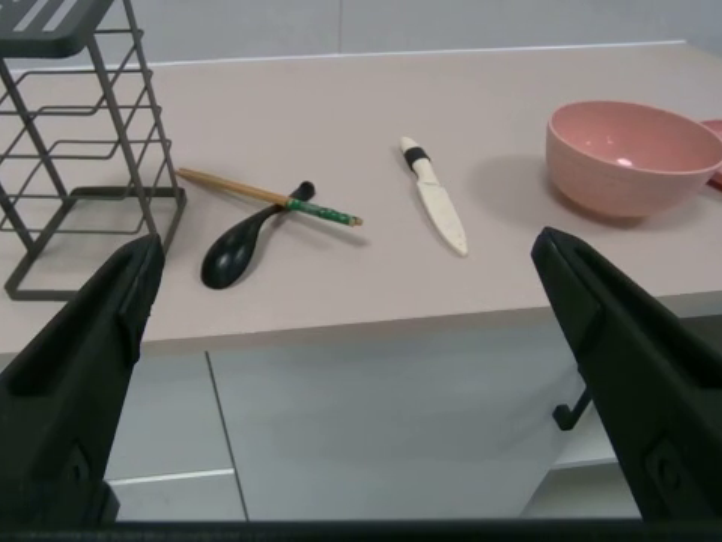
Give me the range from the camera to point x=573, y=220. 485 millimeters, roughly.
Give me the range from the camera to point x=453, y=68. 801 millimeters, roughly.
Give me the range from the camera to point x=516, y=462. 613 millimeters, roughly.
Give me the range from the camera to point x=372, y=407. 472 millimeters, roughly.
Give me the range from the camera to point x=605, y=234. 472 millimeters, roughly.
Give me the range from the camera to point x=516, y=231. 467 millimeters, roughly.
